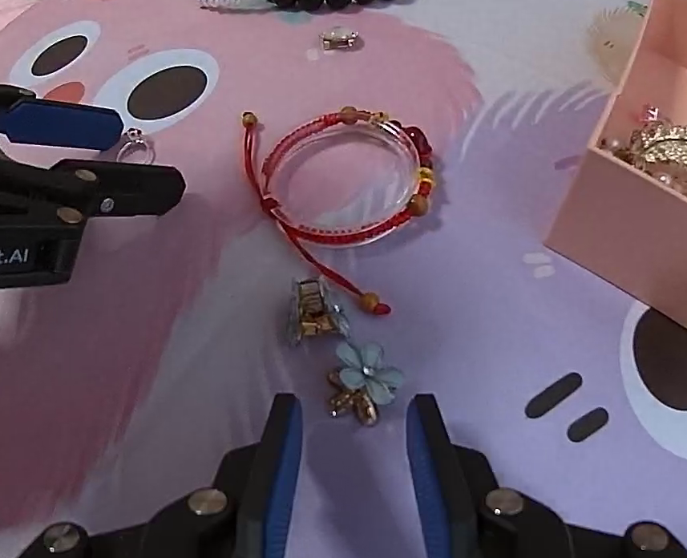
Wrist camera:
How far apart, point to point, are pixel column 389, row 394 and pixel column 14, row 232?
A) 38.3 cm B) 10.8 cm C) 20.4 cm
-> B)
How much distance separates the camera from pixel column 75, row 337?
A) 15.5 cm B) 31.7 cm
-> A)
In this picture, how far from the camera is pixel column 389, row 394?
A) 8.3 cm B) 13.8 cm
-> B)
Tell me which of pixel column 127, row 164 and pixel column 14, row 232 is more distant from the lens.
A) pixel column 127, row 164 B) pixel column 14, row 232
-> A)
